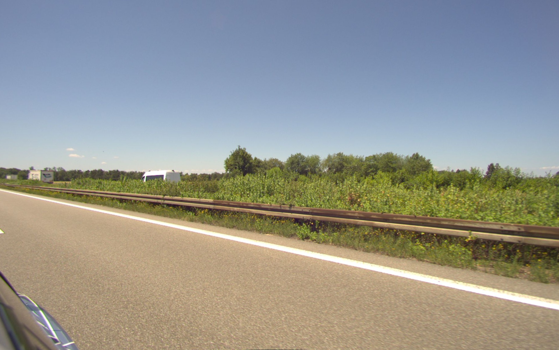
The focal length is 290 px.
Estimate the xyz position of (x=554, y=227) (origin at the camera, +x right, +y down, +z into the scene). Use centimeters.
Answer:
(416, 78, 433)

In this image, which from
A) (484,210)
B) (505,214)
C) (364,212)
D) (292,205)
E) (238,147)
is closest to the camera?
(505,214)

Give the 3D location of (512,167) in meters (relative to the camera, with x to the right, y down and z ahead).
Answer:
(22.18, -0.55, 27.14)

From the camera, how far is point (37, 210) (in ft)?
46.1

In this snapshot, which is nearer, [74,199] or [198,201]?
[198,201]

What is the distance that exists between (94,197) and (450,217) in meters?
20.5

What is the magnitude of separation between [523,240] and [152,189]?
1468cm

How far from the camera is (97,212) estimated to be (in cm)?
1293

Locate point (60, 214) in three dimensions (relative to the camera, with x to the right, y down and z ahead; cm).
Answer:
(-897, 165, 1212)

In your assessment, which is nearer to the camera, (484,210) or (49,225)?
(484,210)

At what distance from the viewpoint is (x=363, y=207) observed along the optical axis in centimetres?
699

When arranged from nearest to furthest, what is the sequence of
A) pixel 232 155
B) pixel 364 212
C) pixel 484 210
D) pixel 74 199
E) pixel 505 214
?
pixel 505 214 → pixel 484 210 → pixel 364 212 → pixel 74 199 → pixel 232 155

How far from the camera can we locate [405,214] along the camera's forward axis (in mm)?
5680

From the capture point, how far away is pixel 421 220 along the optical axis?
214 inches

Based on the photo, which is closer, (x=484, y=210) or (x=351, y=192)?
(x=484, y=210)

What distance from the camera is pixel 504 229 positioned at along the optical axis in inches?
185

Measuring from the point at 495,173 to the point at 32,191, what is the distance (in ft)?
151

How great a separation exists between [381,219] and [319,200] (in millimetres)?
1942

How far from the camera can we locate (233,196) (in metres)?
11.1

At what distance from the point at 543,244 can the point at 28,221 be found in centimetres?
1411

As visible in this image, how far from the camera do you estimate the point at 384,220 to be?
5983mm

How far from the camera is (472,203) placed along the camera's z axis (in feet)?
21.2

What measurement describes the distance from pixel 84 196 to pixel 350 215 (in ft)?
63.1
